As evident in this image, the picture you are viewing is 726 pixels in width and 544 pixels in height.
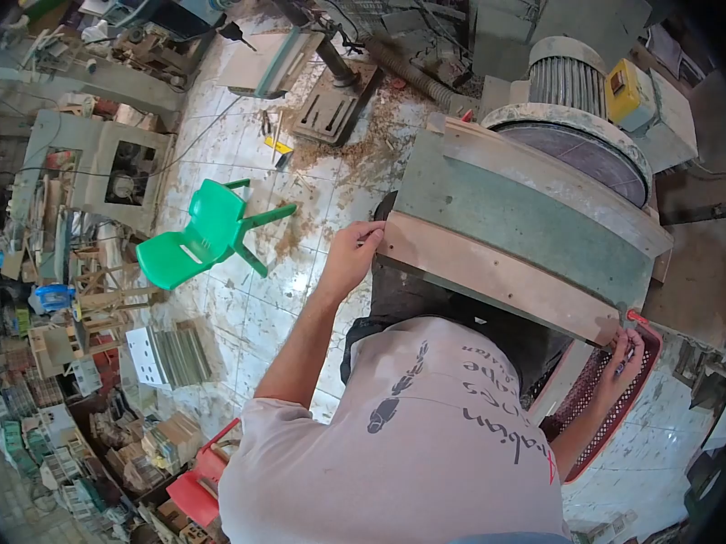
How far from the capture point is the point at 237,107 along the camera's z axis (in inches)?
48.76

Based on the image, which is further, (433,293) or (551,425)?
(551,425)

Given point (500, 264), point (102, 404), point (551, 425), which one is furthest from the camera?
point (102, 404)

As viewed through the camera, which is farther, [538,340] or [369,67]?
[369,67]

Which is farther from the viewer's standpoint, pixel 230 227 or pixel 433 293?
pixel 230 227

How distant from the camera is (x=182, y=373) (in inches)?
45.89

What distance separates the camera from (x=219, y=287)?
4.324 ft

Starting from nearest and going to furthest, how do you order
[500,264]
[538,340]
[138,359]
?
[500,264], [538,340], [138,359]

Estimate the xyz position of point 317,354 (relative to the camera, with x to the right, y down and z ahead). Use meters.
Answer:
(-0.061, 0.113, 0.369)

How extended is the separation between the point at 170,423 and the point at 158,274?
1.516 meters

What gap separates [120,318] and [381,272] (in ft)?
7.486

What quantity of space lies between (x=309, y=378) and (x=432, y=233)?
10.79 inches

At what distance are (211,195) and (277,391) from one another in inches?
34.85

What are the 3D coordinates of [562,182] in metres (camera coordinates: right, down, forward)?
(0.295, -0.133, 0.319)

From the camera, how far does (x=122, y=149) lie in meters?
1.253

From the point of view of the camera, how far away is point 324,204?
112.6cm

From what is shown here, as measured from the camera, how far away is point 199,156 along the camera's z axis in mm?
1335

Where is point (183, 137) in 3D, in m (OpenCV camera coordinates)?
(-1.147, -0.889, 1.378)

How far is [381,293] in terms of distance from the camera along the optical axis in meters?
0.594

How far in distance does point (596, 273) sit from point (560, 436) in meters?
0.273

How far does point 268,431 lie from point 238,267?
119.8 centimetres

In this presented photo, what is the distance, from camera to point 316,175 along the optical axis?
1.130m

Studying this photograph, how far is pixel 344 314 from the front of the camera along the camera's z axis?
112.8cm
